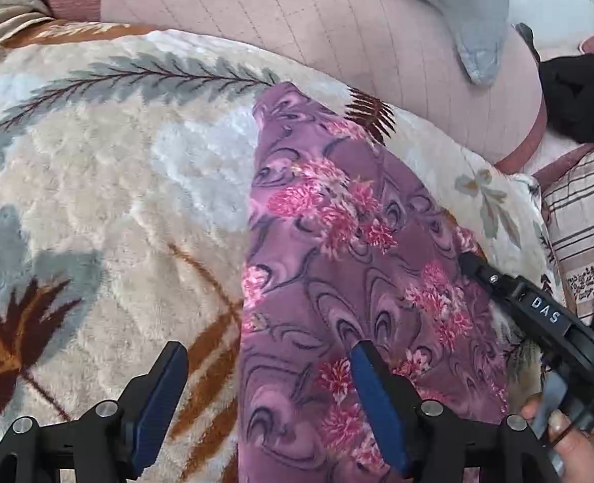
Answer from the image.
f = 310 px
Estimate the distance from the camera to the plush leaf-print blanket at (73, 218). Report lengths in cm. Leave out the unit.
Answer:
12.4
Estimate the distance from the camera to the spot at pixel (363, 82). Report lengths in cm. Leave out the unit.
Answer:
31.3
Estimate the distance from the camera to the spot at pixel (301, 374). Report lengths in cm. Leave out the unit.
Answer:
11.1
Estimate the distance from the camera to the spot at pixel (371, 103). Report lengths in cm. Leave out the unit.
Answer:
30.6
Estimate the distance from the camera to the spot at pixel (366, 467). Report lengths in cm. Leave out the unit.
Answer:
10.3
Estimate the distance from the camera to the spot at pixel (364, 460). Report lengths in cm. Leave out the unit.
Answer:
10.4
